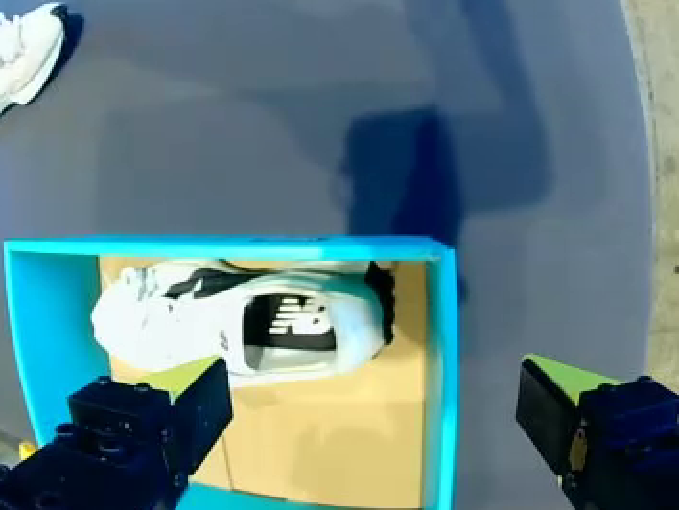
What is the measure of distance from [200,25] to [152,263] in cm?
26.1

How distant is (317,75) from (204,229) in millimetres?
186

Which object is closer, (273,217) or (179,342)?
(179,342)

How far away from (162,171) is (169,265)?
0.11 m

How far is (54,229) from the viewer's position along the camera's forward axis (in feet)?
1.39

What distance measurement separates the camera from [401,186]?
0.36 metres

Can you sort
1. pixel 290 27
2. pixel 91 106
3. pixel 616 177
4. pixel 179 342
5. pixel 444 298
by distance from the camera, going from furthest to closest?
pixel 91 106
pixel 290 27
pixel 616 177
pixel 179 342
pixel 444 298

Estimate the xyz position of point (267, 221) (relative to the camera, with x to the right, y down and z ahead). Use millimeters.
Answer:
(-68, -31, 377)

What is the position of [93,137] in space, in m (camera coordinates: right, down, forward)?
(-0.298, -0.130, 0.405)

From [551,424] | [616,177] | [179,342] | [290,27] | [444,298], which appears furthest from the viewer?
[290,27]

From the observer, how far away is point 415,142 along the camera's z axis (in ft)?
1.15

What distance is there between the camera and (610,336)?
13.23 inches

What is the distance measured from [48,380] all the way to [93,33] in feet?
1.37

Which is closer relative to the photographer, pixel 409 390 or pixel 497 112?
pixel 497 112

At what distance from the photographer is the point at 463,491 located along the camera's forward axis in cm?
36.9

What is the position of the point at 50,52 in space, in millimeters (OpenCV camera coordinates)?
(-366, -231, 360)

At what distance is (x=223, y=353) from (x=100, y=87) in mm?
361

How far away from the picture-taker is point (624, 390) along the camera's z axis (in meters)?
0.07

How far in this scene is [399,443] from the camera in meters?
0.37

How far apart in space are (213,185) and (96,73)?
234mm

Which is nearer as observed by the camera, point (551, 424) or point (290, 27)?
point (551, 424)

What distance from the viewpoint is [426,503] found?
31.2cm

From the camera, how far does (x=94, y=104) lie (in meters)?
0.40
